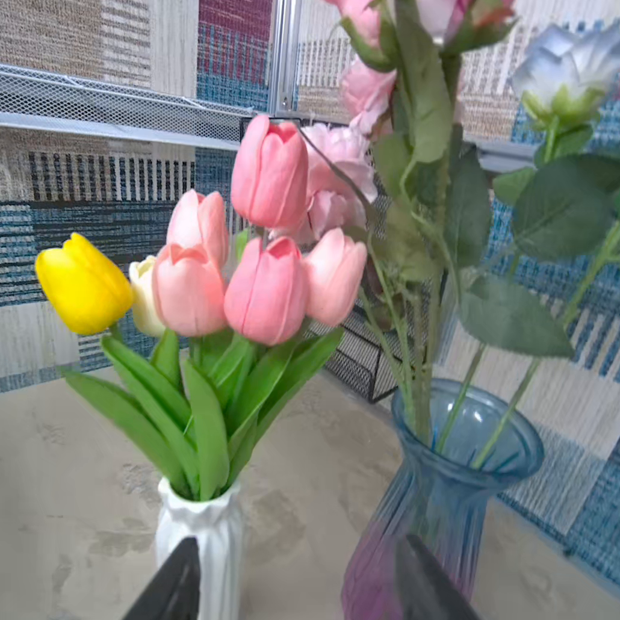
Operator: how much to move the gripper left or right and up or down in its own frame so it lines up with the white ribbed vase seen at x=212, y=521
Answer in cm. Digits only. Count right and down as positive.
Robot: (-5.6, 12.2)
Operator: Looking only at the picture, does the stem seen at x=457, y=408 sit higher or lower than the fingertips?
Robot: higher
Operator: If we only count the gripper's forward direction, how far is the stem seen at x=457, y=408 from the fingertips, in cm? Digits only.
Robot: 20.2
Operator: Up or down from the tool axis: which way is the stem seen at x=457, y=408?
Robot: down
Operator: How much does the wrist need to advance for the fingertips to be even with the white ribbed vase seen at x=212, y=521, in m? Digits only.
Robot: 0.114
